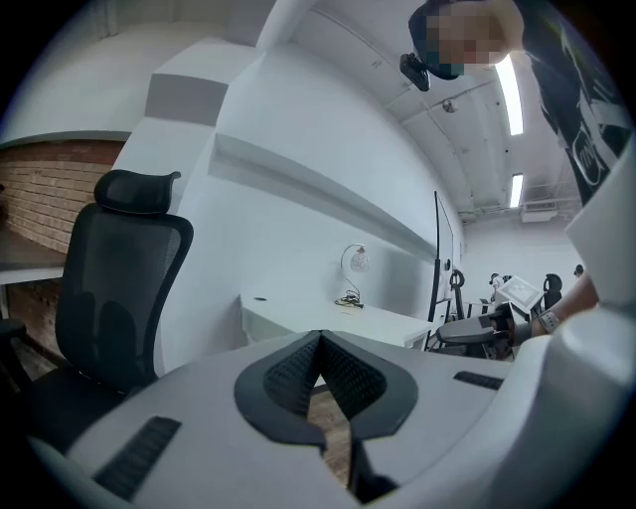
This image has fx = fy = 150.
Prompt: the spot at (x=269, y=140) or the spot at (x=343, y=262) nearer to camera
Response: the spot at (x=269, y=140)

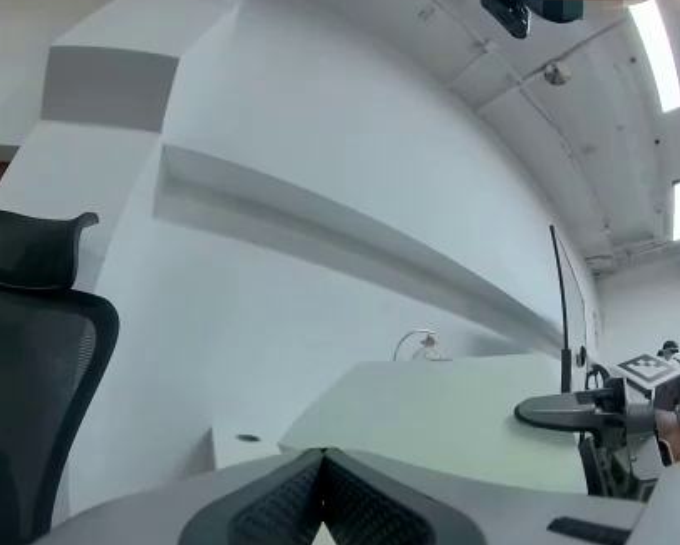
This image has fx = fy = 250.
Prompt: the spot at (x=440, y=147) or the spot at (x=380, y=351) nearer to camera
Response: the spot at (x=380, y=351)

